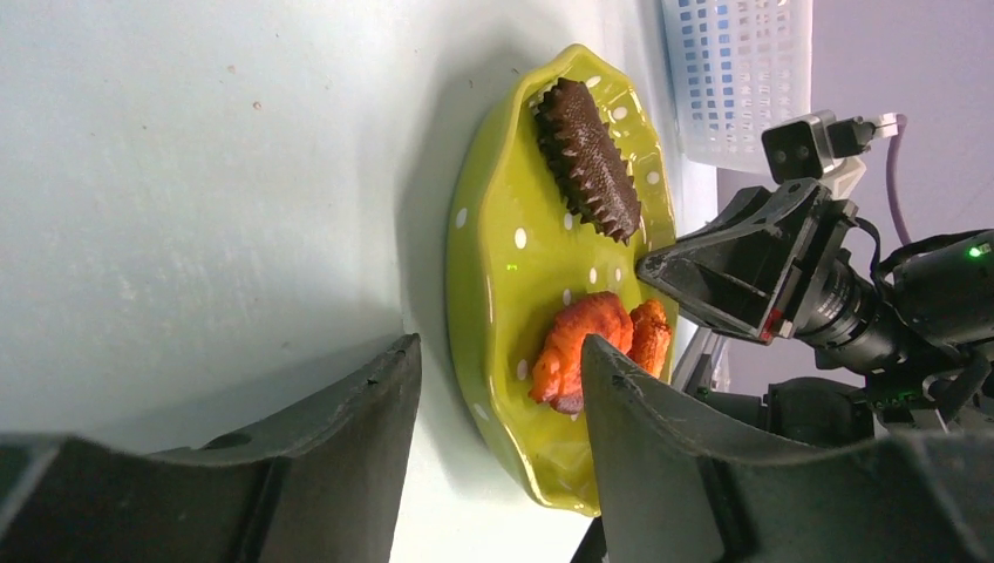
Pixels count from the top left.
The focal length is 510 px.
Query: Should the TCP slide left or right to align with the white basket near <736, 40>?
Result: Hmm, right.
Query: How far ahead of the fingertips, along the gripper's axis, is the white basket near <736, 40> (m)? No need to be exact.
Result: 0.30 m forward.
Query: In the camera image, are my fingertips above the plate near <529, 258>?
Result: No.
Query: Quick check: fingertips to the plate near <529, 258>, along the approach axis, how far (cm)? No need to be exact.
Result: Around 5 cm forward.
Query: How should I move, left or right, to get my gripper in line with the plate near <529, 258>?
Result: Hmm, right.
